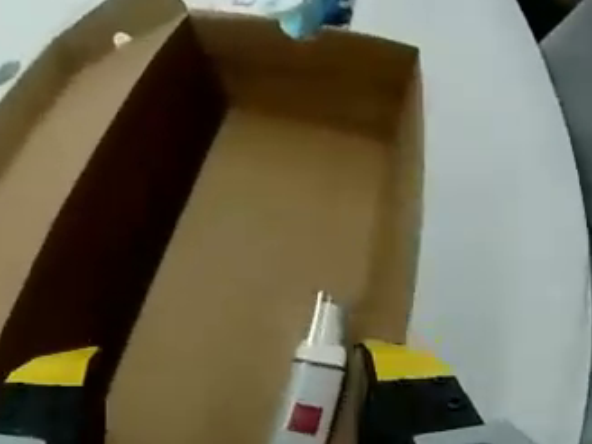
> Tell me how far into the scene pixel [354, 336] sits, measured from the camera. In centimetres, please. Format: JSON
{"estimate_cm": 21.4}
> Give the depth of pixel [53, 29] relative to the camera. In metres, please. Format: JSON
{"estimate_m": 0.337}
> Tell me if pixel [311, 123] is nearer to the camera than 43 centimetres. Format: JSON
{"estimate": true}
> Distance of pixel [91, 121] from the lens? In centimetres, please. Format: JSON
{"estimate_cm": 18.6}
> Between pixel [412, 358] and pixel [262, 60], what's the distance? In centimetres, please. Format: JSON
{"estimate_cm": 21.2}
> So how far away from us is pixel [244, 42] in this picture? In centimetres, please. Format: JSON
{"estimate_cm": 23.1}
